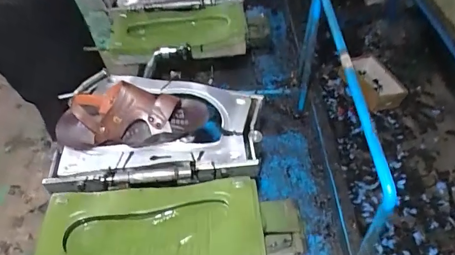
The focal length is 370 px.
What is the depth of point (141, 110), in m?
0.70
